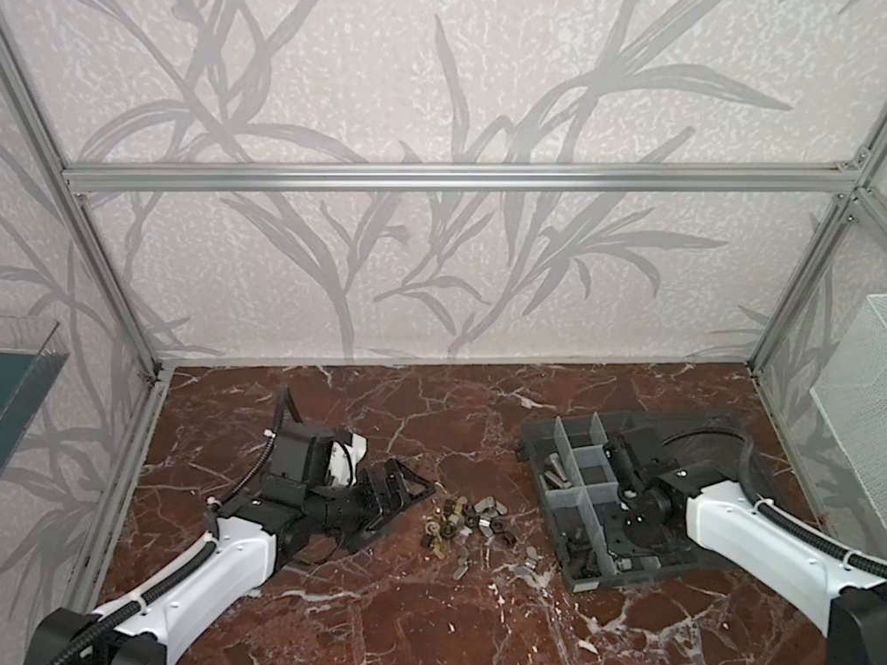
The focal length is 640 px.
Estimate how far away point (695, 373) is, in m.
1.23
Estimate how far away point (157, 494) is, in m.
1.05
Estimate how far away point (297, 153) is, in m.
0.96
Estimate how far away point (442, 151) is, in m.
0.96
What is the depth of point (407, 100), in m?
0.91
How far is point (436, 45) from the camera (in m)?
0.85
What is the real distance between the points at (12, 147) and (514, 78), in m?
0.70
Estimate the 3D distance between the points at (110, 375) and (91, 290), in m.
0.15
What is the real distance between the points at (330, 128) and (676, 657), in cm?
89.7
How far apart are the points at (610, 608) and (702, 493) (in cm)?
35.8
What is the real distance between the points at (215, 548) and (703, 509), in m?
0.46
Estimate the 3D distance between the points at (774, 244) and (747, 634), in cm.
64.6
